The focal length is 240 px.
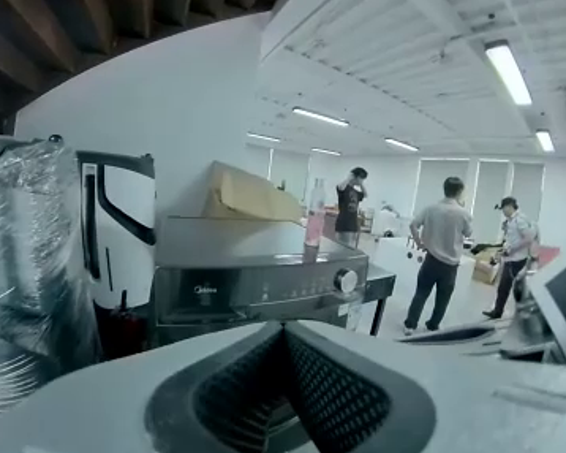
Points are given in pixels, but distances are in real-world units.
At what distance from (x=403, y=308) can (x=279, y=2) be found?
3446 millimetres

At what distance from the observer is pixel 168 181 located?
64.79 inches

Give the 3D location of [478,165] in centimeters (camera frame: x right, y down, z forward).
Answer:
(470.0, -137.1, 468.1)

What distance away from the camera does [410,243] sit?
11.895 ft

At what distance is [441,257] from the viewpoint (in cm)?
207.3

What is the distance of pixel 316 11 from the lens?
1.390 metres

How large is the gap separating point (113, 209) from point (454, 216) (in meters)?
2.643

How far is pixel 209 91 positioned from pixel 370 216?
5.058m

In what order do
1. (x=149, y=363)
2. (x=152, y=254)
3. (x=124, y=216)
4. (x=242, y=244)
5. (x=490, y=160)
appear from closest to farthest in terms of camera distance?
(x=149, y=363), (x=242, y=244), (x=124, y=216), (x=152, y=254), (x=490, y=160)

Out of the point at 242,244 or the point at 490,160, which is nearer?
the point at 242,244

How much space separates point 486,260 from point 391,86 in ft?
11.219

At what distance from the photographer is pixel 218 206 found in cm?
124.8

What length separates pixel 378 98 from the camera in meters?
3.343

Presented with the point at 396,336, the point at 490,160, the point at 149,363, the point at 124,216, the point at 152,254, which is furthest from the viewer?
the point at 490,160

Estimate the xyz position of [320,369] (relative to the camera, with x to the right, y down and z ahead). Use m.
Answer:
(0.014, 0.054, 0.084)

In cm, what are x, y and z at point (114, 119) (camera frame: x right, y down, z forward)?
(-115.8, -71.0, 133.5)

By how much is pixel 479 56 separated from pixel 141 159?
2.807 m

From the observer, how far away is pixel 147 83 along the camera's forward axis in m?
1.372

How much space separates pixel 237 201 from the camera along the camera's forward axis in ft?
4.191

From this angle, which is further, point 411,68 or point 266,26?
point 411,68

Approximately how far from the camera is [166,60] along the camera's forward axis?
1.384 meters

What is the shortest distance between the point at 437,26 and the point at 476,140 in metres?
4.130
